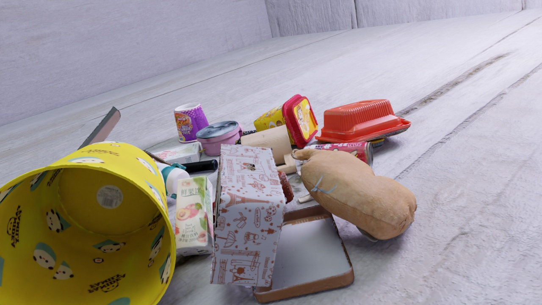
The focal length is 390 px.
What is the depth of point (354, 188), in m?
0.538
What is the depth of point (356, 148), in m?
0.833
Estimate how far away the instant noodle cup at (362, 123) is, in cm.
87.7
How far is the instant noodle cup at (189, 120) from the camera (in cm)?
118.6
